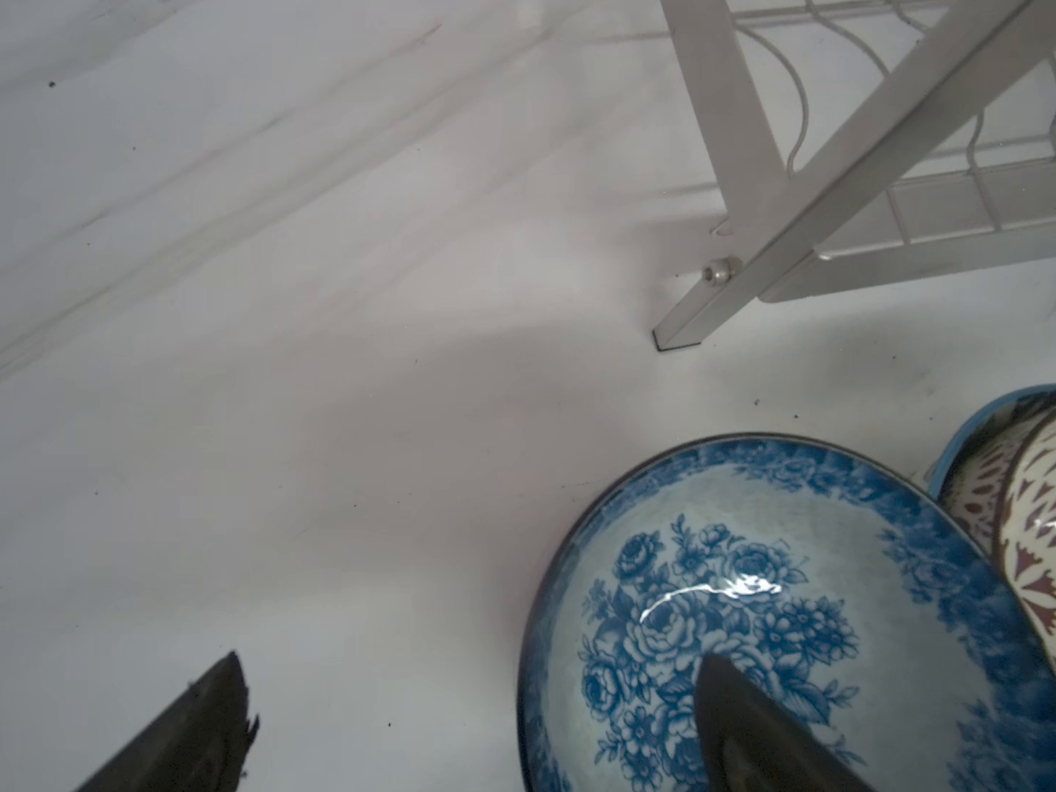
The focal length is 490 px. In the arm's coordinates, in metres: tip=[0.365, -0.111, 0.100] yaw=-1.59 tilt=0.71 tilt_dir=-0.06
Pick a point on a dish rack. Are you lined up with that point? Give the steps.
Dish rack: pixel (1006, 79)
Spot straight below the gripper: (458, 614)
Offset right in the image ~ 0.097 m
Offset up in the image ~ 0.102 m
Image right, in the arm's axes = (cos(yaw), sin(yaw)) = (cos(-1.59), sin(-1.59)) = (-0.019, -1.000)
Image up, in the arm's axes = (-sin(yaw), cos(yaw)) = (1.000, -0.019)
Move = offset right * image right + offset up * image up = 0.097 * (-0.019, -1.000) + 0.102 * (1.000, -0.019) = (0.100, -0.099) m
Target = tip + move = (0.365, -0.111) + (0.100, -0.099) = (0.465, -0.210) m
Length of the move = sqrt(0.100**2 + (-0.099)**2) = 0.141 m
Lined up (within 0.02 m)? 0.141 >= 0.02, so no
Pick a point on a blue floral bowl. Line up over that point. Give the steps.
Blue floral bowl: pixel (761, 551)
Spot straight below the gripper: (458, 614)
Offset right in the image ~ 0.093 m
Offset up in the image ~ 0.023 m
Image right, in the arm's axes = (cos(yaw), sin(yaw)) = (cos(-1.59), sin(-1.59)) = (-0.019, -1.000)
Image up, in the arm's axes = (-sin(yaw), cos(yaw)) = (1.000, -0.019)
Move = offset right * image right + offset up * image up = 0.093 * (-0.019, -1.000) + 0.023 * (1.000, -0.019) = (0.021, -0.093) m
Target = tip + move = (0.365, -0.111) + (0.021, -0.093) = (0.386, -0.204) m
Length of the move = sqrt(0.021**2 + (-0.093)**2) = 0.095 m
Lined up before the move (within 0.02 m)? 0.095 >= 0.02, so no
